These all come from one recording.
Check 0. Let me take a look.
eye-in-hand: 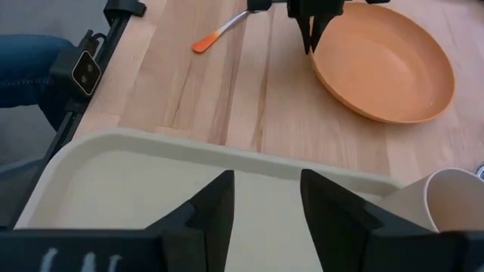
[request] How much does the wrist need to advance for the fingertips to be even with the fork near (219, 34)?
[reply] ~33.1 cm.
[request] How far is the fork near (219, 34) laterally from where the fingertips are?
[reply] Left by 4.7 cm.
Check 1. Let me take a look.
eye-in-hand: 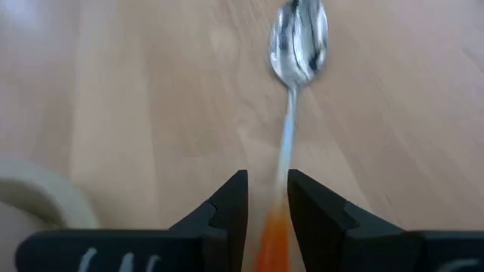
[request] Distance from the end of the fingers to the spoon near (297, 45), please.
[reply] ~7.9 cm.
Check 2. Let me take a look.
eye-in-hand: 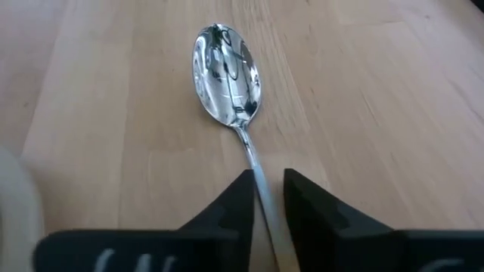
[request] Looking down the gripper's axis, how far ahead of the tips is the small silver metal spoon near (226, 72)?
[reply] ~2.1 cm.
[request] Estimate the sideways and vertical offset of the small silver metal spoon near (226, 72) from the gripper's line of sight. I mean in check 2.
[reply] Left by 1.8 cm; up by 4.4 cm.
